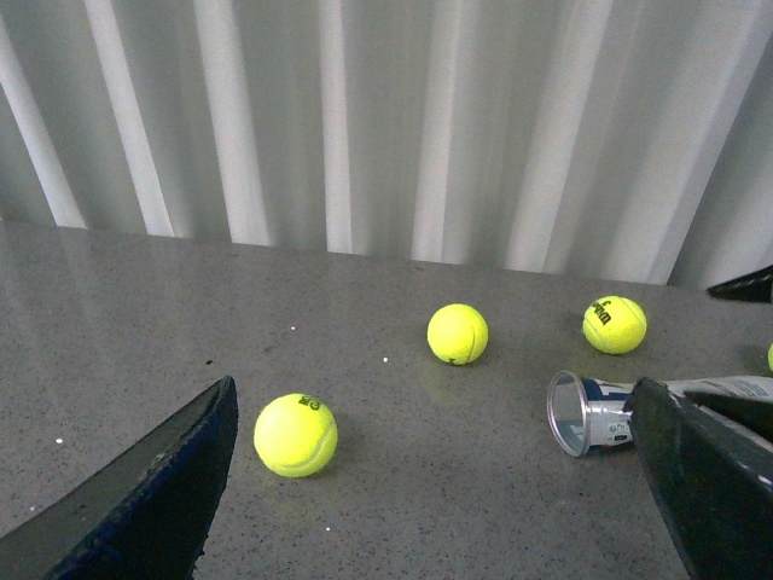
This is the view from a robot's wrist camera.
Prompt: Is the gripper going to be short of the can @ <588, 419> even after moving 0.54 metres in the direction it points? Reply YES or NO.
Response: NO

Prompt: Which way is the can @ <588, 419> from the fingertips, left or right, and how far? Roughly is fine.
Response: Right: 17 centimetres

